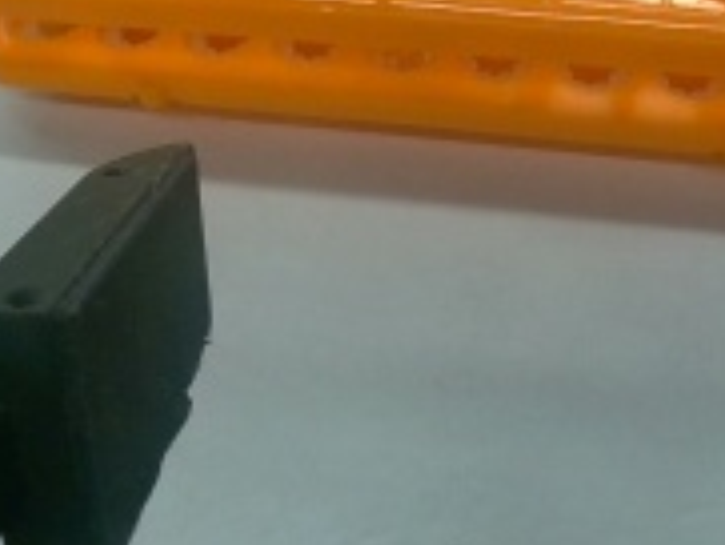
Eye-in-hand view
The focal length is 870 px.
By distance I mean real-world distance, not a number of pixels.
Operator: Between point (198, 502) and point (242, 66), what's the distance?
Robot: About 9.6 cm.
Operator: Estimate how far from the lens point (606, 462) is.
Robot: About 16.7 cm.
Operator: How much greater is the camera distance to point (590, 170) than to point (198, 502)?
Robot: About 3.6 cm.
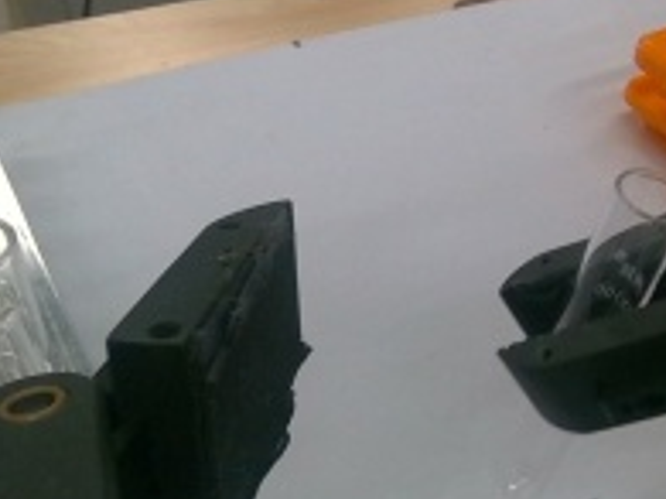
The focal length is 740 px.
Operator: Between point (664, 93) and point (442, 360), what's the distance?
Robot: About 19.5 cm.
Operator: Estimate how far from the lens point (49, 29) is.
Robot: About 45.1 cm.
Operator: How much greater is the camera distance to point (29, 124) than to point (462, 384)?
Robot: About 9.6 cm.
